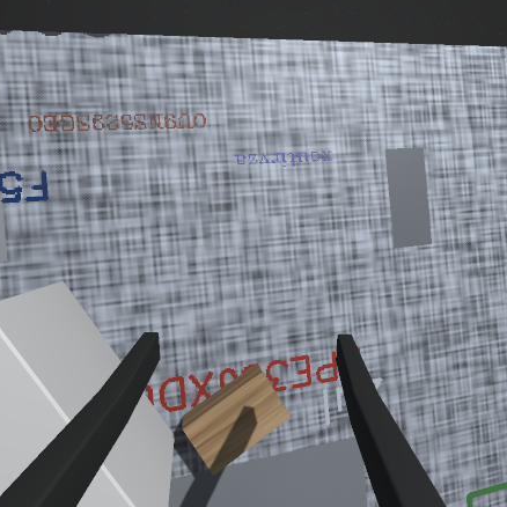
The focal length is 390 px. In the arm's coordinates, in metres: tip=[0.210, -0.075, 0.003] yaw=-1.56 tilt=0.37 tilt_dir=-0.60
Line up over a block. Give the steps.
Block: at (234, 418)
Spot straight below the gripper: (230, 313)
Offset right in the image ≈ 0.002 m
Offset up in the image ≈ -0.046 m
Image right, in the arm's axes = (cos(yaw), sin(yaw)) = (cos(-1.56), sin(-1.56)) = (0.011, -1.000)
Image up, in the arm's axes = (-sin(yaw), cos(yaw)) = (1.000, 0.011)
Move = offset right × image right + offset up × image up = 0.002 × (0.011, -1.000) + (-0.046) × (1.000, 0.011) = (-0.046, -0.003) m
New position = tip + move = (0.210, -0.075) + (-0.046, -0.003) = (0.164, -0.078) m
Distance to move = √((-0.046)² + (-0.003)²) = 0.046 m
Lined up to begin with (within 0.02 m)? 0.046 ≥ 0.02, so no
